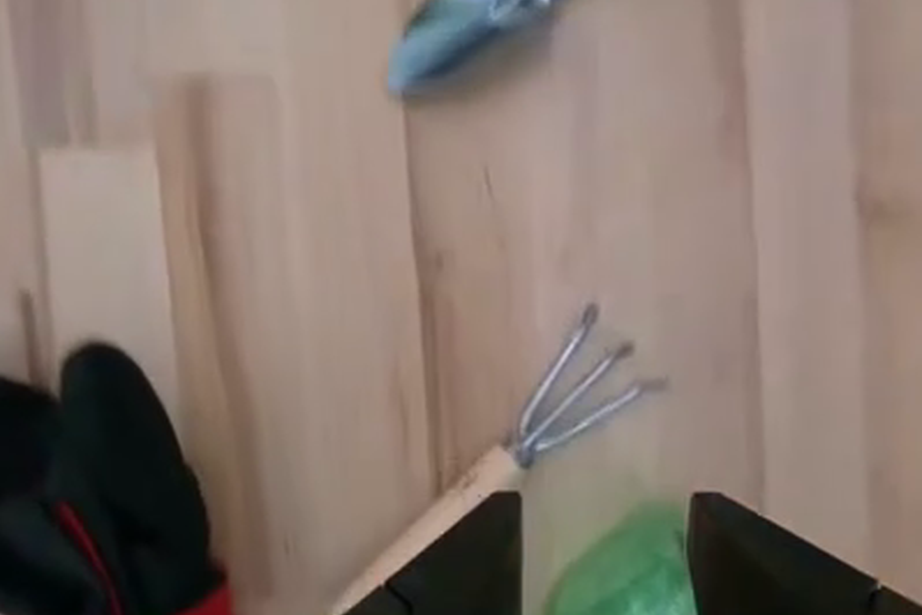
If the gripper needs to retreat from the soft red-and-black glove, does it go right or left from the camera's viewpoint?
(A) right
(B) left
Answer: A
Would a person facing the camera see the rake to the right of the soft red-and-black glove?
(A) no
(B) yes
Answer: A
